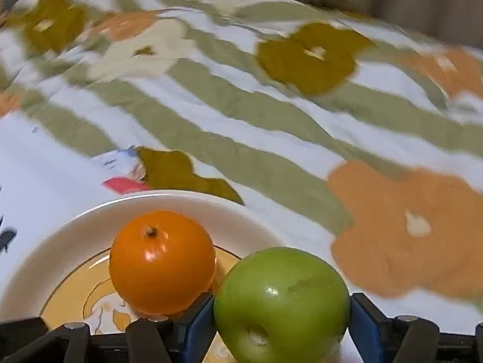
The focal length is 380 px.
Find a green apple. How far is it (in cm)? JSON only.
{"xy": [282, 310], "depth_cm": 11.9}
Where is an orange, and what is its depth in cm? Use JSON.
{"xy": [162, 269], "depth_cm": 19.2}
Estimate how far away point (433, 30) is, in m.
1.00
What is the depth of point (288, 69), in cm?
77.0
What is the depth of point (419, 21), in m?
1.00
